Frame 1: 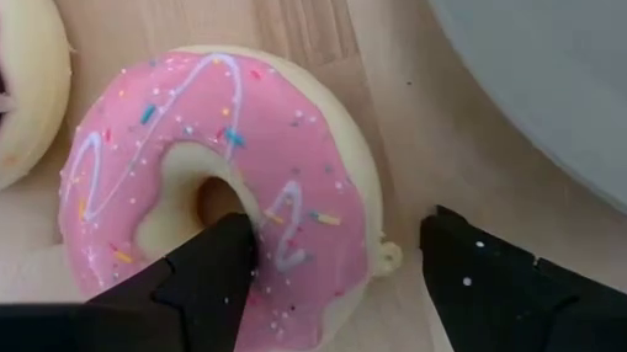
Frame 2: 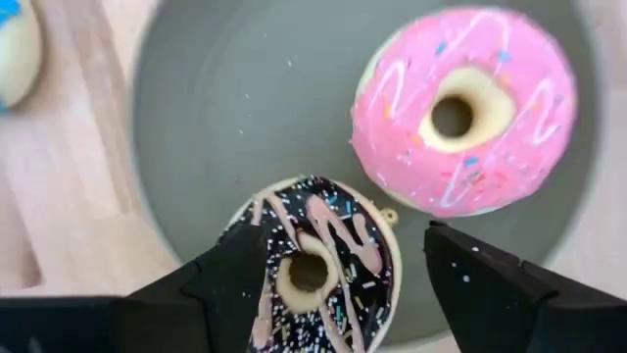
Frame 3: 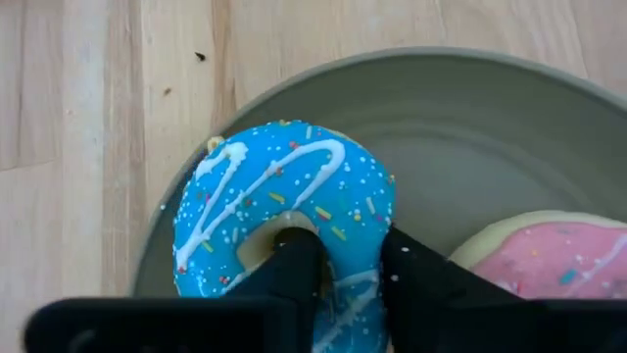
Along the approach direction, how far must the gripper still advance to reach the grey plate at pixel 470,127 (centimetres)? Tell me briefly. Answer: Something like 1.7 centimeters.
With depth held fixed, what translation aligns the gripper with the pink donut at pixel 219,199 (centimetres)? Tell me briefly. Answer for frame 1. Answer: 3.1 centimeters left and 0.7 centimeters up, roughly.
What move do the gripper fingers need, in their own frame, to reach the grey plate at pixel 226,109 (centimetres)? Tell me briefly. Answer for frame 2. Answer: 5.5 centimeters left, 3.2 centimeters up and 6.8 centimeters forward, relative to the hand.
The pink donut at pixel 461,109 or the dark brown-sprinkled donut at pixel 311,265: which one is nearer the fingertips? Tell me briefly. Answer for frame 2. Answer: Pretty sure it's the dark brown-sprinkled donut.
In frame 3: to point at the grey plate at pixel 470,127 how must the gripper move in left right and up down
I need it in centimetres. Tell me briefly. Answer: Shift it 4.6 centimeters right and 3.3 centimeters up.
